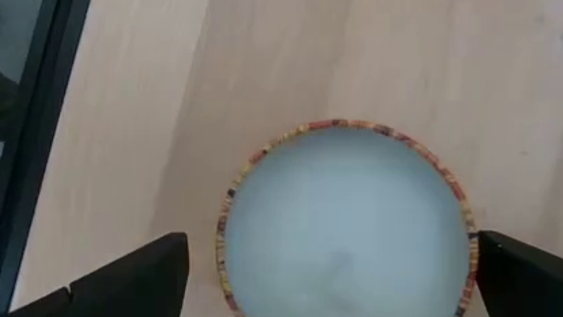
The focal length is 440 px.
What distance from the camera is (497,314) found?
93 millimetres

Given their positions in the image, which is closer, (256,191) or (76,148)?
(256,191)

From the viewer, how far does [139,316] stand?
79 mm

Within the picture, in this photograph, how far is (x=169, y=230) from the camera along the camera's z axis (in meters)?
0.144

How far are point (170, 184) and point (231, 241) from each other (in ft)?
0.169

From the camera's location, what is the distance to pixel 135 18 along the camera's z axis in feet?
0.510

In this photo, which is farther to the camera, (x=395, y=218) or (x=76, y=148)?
(x=76, y=148)

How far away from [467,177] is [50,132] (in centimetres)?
14.1

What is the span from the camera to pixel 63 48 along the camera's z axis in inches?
6.32

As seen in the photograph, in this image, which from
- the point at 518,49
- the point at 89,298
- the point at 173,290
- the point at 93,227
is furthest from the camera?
the point at 93,227

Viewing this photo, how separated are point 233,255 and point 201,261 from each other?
43 millimetres

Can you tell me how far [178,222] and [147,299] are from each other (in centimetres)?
6.3

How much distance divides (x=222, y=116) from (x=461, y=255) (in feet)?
0.278

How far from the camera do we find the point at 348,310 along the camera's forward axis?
0.097 metres

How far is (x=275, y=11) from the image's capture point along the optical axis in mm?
145

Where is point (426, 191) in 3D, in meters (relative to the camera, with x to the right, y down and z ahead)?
(0.032, 0.007, 0.095)

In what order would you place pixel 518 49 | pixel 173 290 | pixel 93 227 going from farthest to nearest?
1. pixel 93 227
2. pixel 518 49
3. pixel 173 290

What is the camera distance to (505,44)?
0.423 feet

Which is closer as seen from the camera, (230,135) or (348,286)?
(348,286)

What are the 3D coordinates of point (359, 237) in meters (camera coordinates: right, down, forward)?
(0.018, 0.018, 0.097)

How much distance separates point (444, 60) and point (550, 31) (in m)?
0.031

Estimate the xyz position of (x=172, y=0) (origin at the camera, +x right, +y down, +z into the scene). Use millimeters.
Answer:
(-38, -54, 153)

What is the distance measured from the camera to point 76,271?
0.489 ft
